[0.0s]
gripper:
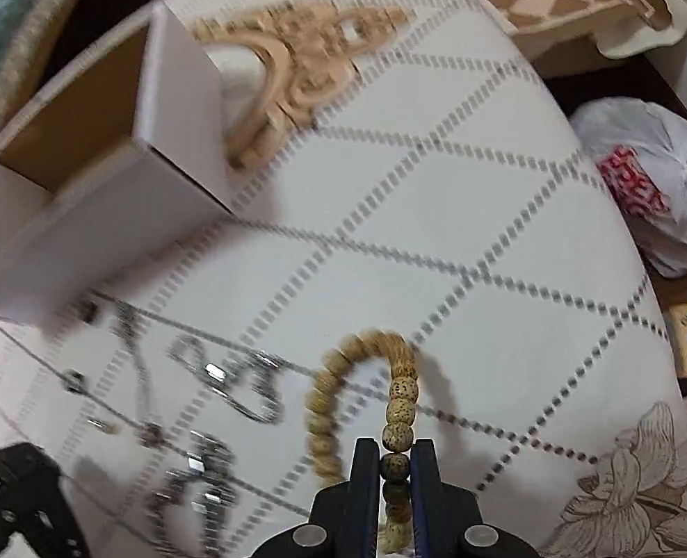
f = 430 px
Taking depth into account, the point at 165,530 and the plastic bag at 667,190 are 21.8 inches apart.
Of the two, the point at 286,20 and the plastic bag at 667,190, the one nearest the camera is the point at 286,20.
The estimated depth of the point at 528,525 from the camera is 5.1 inches.
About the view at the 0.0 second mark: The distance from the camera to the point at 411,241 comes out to 7.0 inches.
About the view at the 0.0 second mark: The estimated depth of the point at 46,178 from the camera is 10.6 inches.
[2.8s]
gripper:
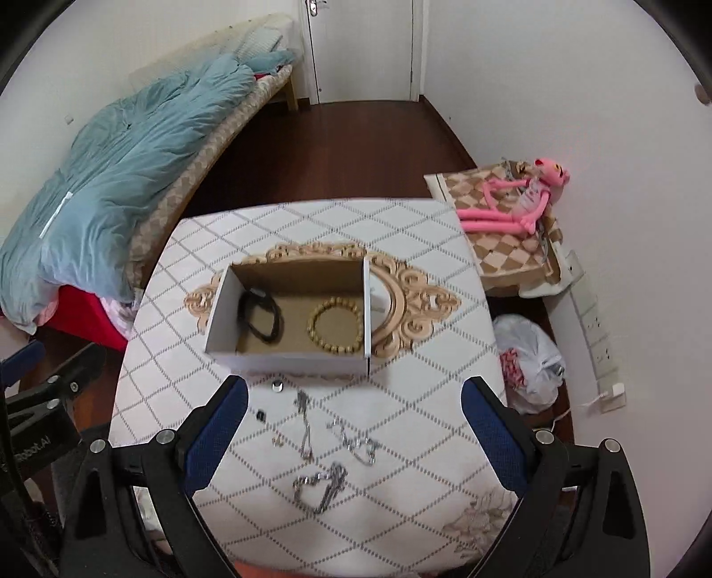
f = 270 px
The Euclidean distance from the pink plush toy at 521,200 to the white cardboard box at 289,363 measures 30.1 inches.
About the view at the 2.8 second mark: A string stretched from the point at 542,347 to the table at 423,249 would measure 18.3 inches.
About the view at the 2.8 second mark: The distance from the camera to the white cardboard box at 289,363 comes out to 10.7 inches.
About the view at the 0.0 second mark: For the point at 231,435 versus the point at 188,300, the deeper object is the point at 188,300.
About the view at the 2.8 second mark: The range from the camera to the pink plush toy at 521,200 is 25.8 inches.
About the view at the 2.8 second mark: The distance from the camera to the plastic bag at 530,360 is 21.9 inches.
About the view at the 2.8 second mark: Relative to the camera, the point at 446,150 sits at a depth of 53.5 inches.
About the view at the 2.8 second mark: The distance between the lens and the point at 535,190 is 23.9 inches.
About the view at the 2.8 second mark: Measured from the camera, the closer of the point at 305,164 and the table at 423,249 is the table at 423,249.
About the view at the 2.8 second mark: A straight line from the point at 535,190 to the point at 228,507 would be 37.2 inches long.
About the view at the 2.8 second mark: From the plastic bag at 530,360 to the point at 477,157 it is 40.7 inches.
